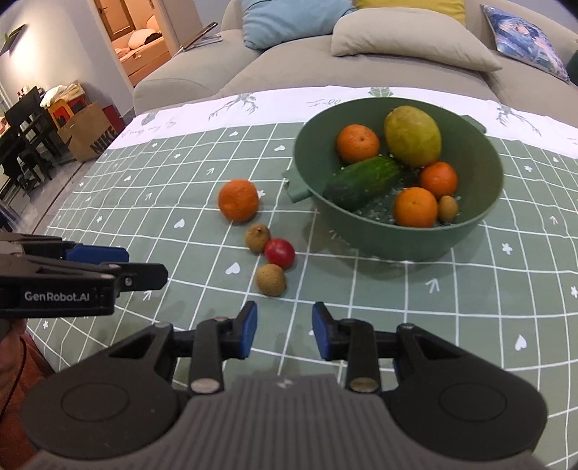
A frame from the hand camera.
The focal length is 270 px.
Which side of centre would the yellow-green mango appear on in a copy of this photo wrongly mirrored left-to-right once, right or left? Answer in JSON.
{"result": "left"}
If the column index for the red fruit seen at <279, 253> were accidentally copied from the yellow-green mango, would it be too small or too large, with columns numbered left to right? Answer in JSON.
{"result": "too large"}
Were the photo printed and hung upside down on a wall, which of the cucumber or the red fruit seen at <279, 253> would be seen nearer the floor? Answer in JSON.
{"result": "the cucumber"}
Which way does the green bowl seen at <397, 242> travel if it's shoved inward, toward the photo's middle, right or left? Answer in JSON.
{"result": "left"}
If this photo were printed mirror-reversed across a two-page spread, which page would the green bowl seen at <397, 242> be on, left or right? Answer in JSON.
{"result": "left"}
